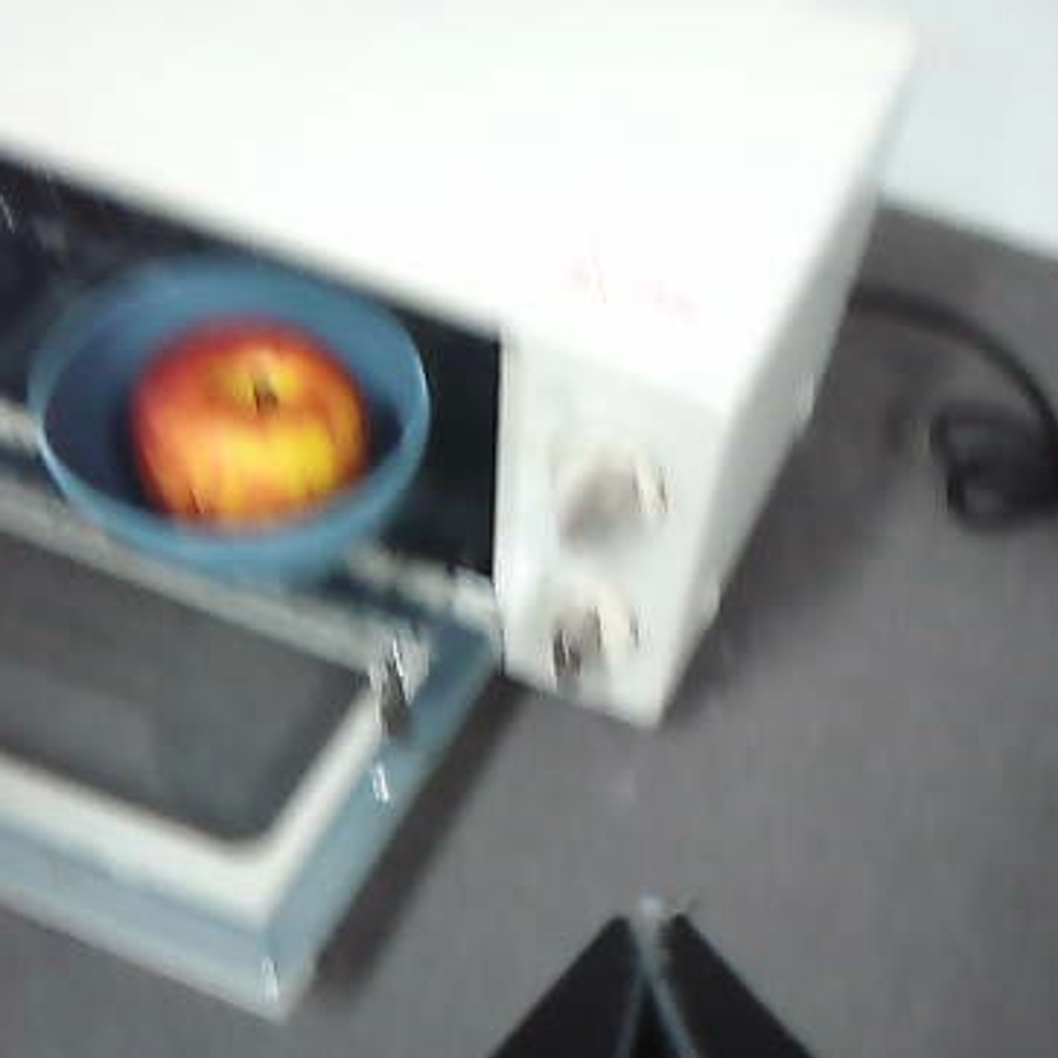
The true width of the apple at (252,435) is 68mm.
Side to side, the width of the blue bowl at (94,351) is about 121mm.
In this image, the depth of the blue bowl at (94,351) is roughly 419mm.
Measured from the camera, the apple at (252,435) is 394mm away.
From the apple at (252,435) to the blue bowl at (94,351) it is 71mm.
